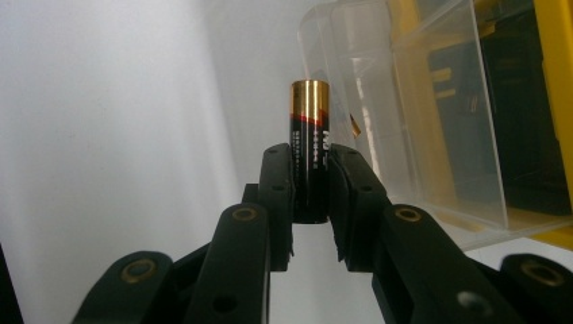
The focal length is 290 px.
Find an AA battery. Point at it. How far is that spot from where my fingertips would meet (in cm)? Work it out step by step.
Where the fingertips would meet: at (309, 178), depth ≈ 11.2 cm
AA battery: at (308, 91), depth ≈ 8.7 cm
Forward = object depth - fingertip depth = 8.7 - 11.2 = -2.5 cm
Right of the fingertips ≈ -0.2 cm
Down from the fingertips ≈ -2.7 cm
Total distance = √(forward² + right² + down²) = √((-2.5)² + (-0.2)² + (-2.7)²) = 3.7 cm
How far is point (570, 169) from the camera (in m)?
0.128
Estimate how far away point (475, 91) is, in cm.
17.8
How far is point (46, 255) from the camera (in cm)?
20.3
